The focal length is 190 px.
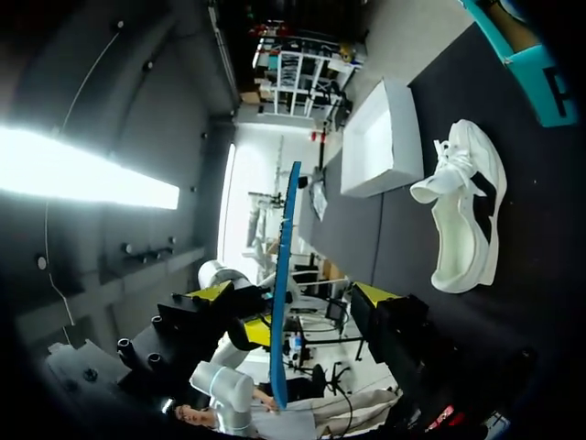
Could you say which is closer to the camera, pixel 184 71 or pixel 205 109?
pixel 184 71

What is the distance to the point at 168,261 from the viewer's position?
2.877 m

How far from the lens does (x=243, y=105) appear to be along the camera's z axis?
458.7 centimetres

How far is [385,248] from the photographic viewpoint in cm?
55.9

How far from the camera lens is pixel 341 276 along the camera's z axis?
2.485 metres

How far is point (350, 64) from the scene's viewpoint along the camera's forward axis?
8.005ft

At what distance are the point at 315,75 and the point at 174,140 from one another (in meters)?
3.046

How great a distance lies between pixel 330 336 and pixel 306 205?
1.752m

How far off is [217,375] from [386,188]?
751mm

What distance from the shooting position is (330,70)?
3.138m

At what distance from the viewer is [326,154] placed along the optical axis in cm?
443.8

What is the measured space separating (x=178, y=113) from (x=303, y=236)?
3.328m

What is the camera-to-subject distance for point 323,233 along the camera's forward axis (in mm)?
1388

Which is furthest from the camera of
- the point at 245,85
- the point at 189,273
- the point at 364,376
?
the point at 189,273

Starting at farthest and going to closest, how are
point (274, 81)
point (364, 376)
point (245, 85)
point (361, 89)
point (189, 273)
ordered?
point (189, 273) → point (245, 85) → point (274, 81) → point (361, 89) → point (364, 376)

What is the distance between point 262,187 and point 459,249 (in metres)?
4.611

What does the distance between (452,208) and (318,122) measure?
5.016m

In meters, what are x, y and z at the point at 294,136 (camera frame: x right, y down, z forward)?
(-0.006, -2.063, 4.711)

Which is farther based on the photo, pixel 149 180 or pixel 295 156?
pixel 295 156

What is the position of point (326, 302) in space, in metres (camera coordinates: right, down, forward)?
(0.369, 0.993, 2.077)

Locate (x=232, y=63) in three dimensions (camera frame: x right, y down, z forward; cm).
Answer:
(-137.5, -335.8, 313.2)

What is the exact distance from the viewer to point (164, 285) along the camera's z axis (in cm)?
315.6

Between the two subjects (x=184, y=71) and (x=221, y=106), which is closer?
(x=184, y=71)
